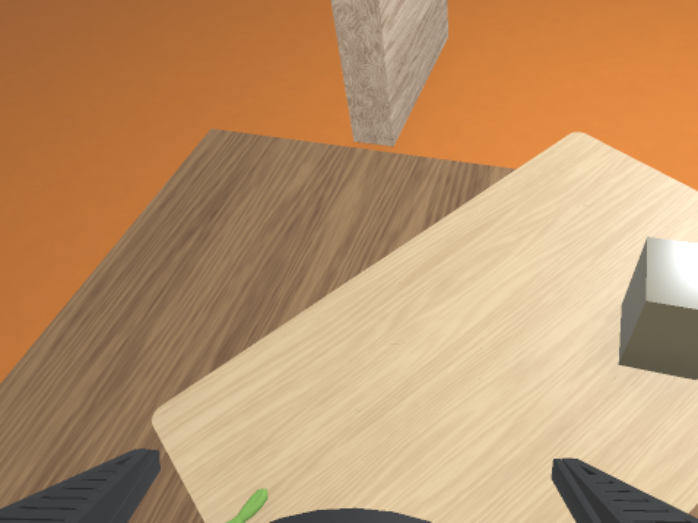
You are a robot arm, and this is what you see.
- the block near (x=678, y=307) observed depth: 34.0 centimetres
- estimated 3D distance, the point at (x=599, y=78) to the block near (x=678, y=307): 177.9 centimetres
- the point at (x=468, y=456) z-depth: 37.5 centimetres
